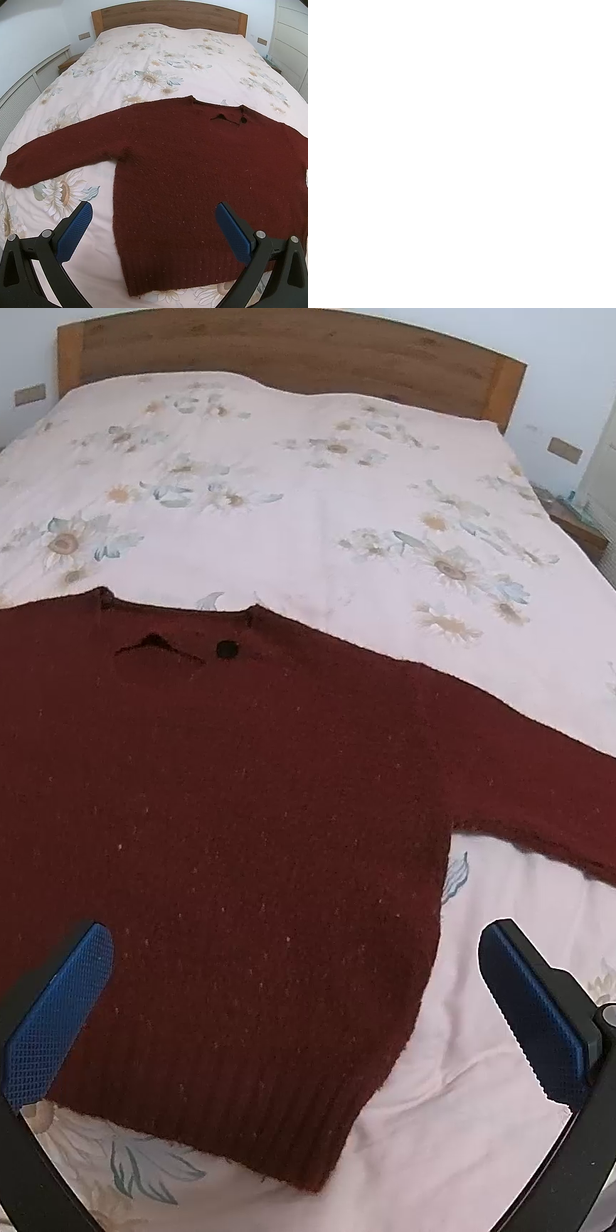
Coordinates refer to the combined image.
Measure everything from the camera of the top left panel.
Is the separation between point <188, 89> and the camera under 80 cm? Write 1 for yes and 0 for no.
1

Give the depth of the bed at <128, 62> relative to the camera.
Maybe 65.9 cm.

the depth at point <247, 232>?
6.3 cm, roughly.

Tell me the distance from the camera to the sweater at <199, 166>.
27.9 cm, roughly.

Depth-wise, how much farther is point <72, 47> than point <218, 102>?
93.6 cm behind.

Which is nearer to the camera, would you say: point <48, 186> or point <145, 77>?
The nearer one is point <48, 186>.

Check whether the distance from the camera to point <131, 234> is below 10 cm. Write 1 for yes and 0 for no.
0

